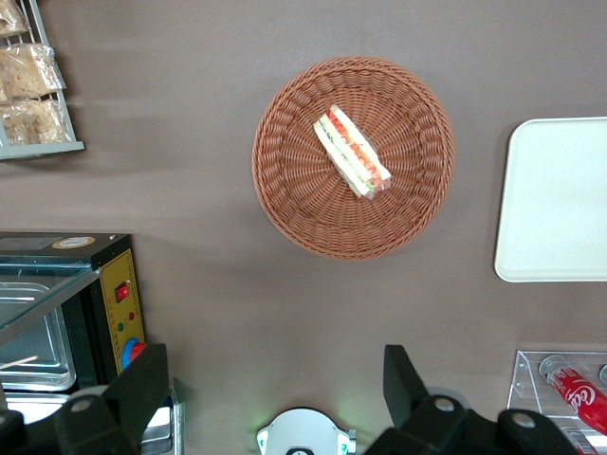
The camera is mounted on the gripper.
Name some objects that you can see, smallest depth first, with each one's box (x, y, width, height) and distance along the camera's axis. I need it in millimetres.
- wrapped sandwich: [314, 105, 78, 95], 481 mm
- bagged bread: [0, 44, 64, 59], 535 mm
- black toaster oven: [0, 232, 183, 222], 547 mm
- bagged bread: [0, 100, 73, 45], 549 mm
- gray wire rack: [0, 0, 84, 160], 551 mm
- red soda bottle: [539, 355, 68, 80], 579 mm
- white rectangular tray: [495, 118, 112, 164], 591 mm
- brown wicker basket: [252, 57, 202, 203], 594 mm
- clear plastic tray: [0, 307, 76, 84], 610 mm
- clear plastic tray: [507, 351, 100, 103], 689 mm

